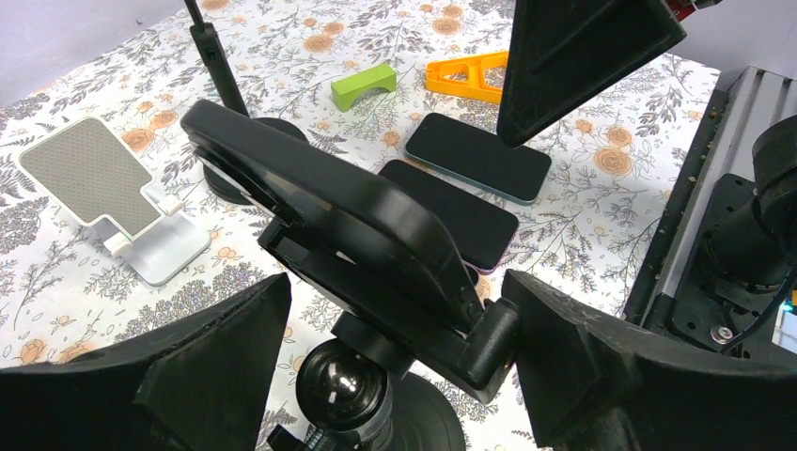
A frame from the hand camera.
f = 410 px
- If you covered the half of the photo that does show the part of the floral table cover at (78,304), which half would stay visible, left or right?
[A] right
[B] left
- A
- Viewed in portrait after an anticlockwise quarter-turn, does the floral table cover at (78,304) lie toward the bottom or top?
[A] top
[B] bottom
- B
